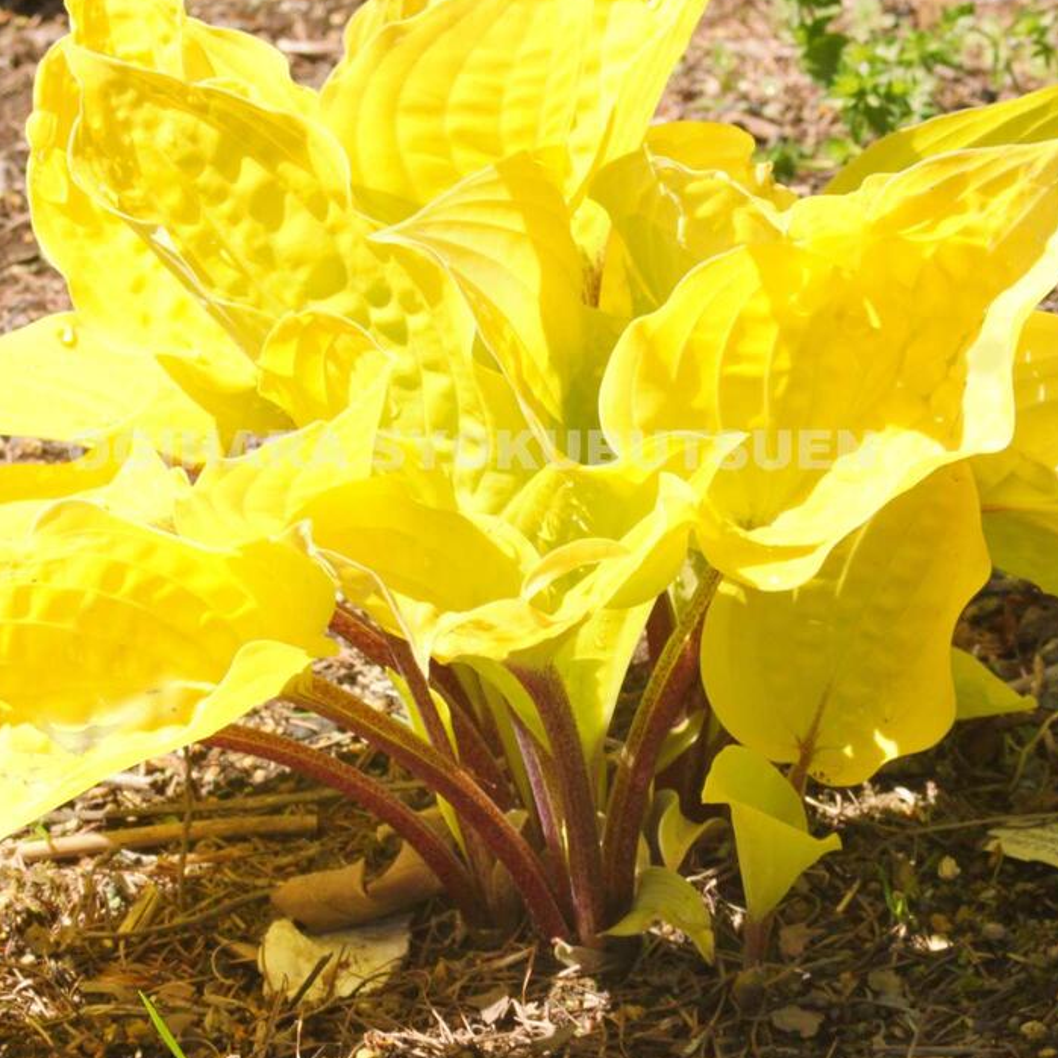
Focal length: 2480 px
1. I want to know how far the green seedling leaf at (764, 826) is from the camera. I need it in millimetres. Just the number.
760
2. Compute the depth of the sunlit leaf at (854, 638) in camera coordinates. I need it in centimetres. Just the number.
78.2
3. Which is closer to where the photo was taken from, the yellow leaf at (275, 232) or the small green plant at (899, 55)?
yellow leaf
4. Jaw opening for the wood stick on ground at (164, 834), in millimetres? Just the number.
7
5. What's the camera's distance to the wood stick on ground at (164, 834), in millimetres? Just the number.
943
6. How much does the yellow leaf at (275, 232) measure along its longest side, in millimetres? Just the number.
169
